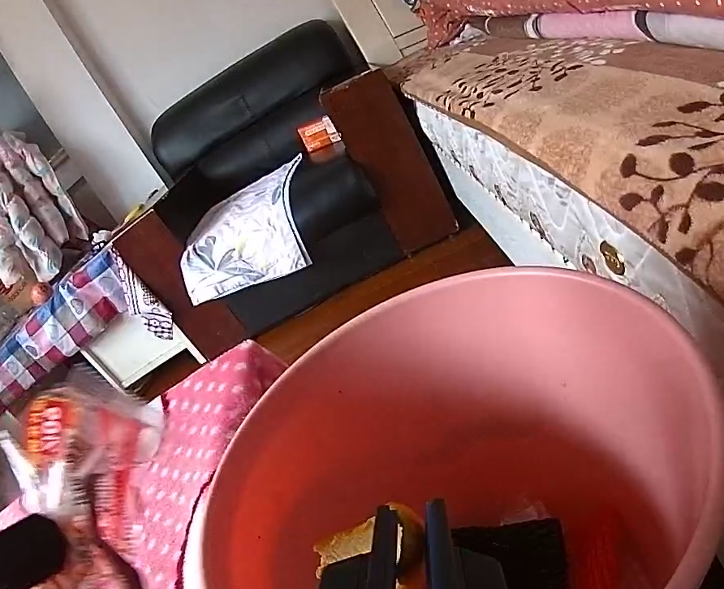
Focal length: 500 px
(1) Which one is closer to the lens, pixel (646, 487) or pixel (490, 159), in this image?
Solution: I'd say pixel (646, 487).
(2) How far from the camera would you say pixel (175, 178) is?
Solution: I'd say 71.9 inches.
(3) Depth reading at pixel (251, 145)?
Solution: About 66.8 inches.
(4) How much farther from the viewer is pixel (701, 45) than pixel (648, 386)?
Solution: Around 9.6 inches deeper.
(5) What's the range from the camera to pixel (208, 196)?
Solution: 67.2 inches from the camera.
